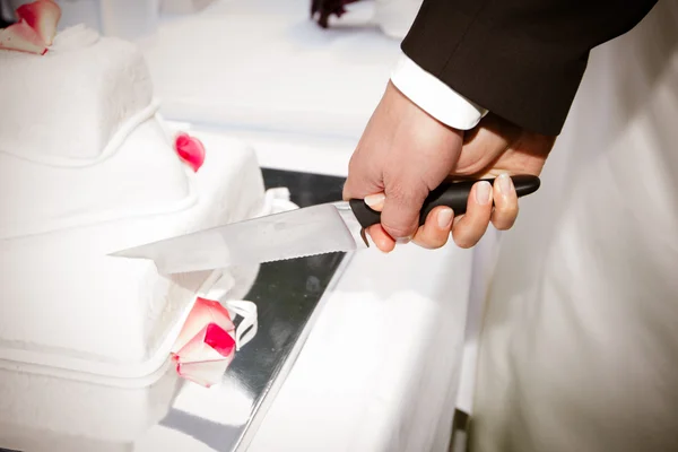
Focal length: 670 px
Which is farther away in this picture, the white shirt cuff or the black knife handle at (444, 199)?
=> black knife handle
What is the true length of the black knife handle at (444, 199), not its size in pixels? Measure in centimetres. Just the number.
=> 13.6
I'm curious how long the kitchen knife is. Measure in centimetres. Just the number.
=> 31.2
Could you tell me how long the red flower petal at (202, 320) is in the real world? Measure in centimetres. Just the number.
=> 4.8
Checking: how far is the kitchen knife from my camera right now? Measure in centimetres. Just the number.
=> 48.7
